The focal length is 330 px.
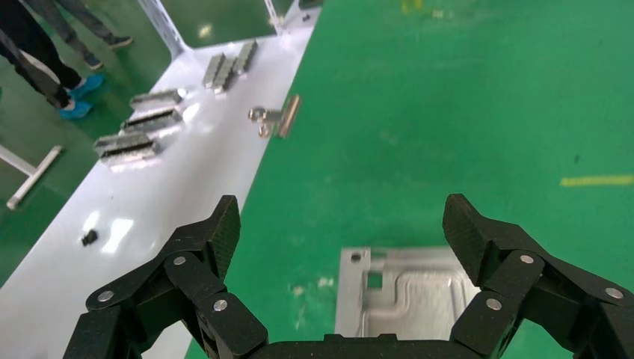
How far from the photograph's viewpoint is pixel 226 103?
0.70m

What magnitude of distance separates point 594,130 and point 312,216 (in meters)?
0.28

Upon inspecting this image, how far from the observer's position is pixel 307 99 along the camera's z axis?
1.447 ft

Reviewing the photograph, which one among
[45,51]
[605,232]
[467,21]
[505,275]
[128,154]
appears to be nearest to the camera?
[505,275]

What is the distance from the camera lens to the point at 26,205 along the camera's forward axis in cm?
178.1

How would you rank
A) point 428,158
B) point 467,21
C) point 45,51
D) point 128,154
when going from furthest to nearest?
point 45,51
point 128,154
point 467,21
point 428,158

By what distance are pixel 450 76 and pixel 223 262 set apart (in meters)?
0.37

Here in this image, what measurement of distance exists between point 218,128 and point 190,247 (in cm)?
56.7

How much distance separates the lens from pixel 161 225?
51.2 centimetres

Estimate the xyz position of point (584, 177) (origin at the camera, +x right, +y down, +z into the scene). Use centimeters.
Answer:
(23.1, -0.5, 28.0)

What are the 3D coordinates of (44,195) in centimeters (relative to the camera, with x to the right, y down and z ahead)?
(-152.4, 6.7, 179.7)

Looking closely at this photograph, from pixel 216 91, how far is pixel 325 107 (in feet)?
1.32

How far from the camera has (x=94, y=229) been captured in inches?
21.28

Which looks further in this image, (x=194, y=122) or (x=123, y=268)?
(x=194, y=122)

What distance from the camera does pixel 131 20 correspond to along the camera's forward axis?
10.433 feet

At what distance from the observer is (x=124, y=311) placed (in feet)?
0.30

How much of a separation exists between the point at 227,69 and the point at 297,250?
1.945ft

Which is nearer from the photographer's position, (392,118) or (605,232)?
(605,232)

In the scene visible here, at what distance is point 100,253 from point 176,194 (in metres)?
0.14

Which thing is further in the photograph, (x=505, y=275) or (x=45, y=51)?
(x=45, y=51)

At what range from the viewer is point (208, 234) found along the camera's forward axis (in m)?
0.12

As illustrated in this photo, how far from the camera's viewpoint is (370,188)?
0.33 m

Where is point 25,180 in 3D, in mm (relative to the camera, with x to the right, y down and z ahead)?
(-1640, -16, 1811)
